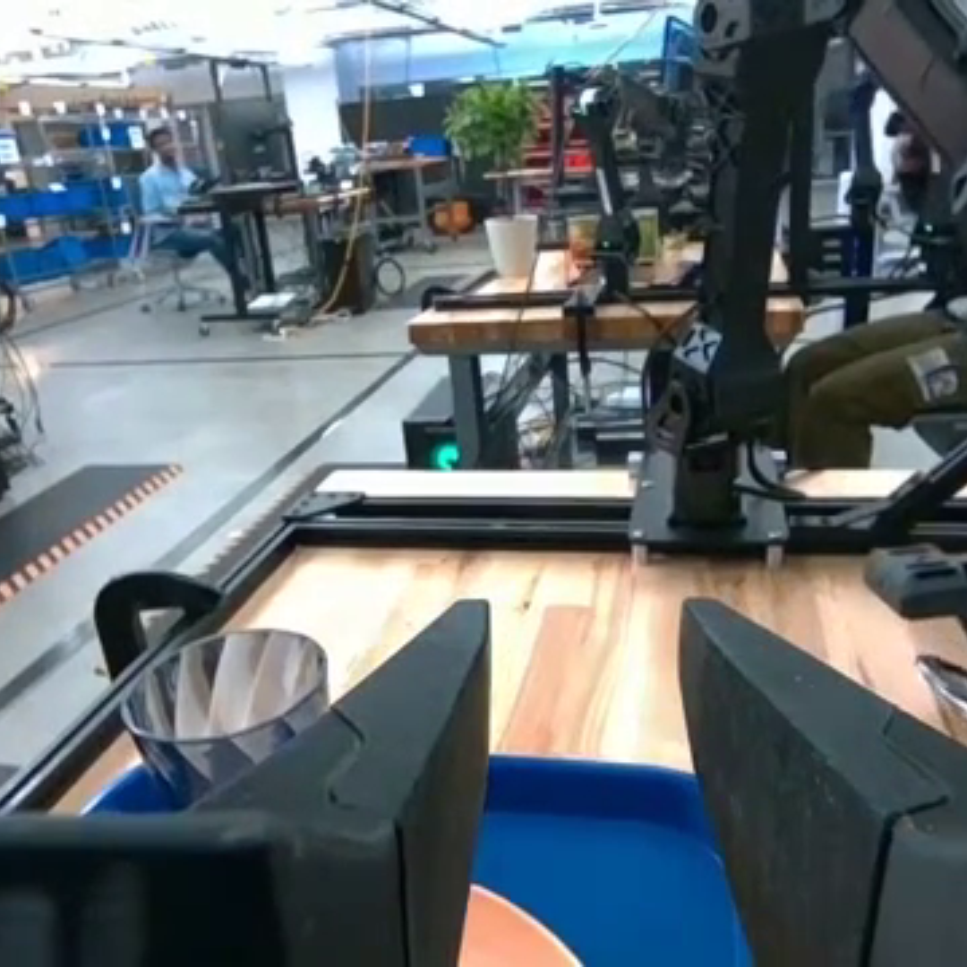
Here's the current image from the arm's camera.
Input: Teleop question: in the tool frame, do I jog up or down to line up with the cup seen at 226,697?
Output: Move down.
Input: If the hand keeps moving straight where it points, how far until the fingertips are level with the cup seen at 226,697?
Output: About 26.4 centimeters, forward only.
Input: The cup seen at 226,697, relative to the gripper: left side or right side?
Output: Left.
